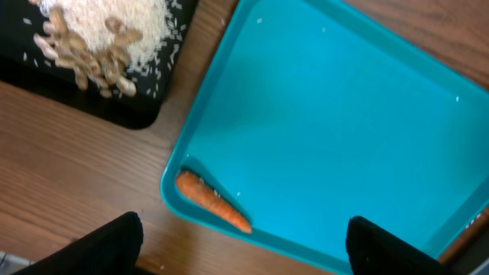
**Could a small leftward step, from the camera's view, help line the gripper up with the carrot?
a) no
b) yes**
b

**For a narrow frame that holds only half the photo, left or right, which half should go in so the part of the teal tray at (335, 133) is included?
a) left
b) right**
b

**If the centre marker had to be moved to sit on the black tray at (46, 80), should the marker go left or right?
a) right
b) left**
b

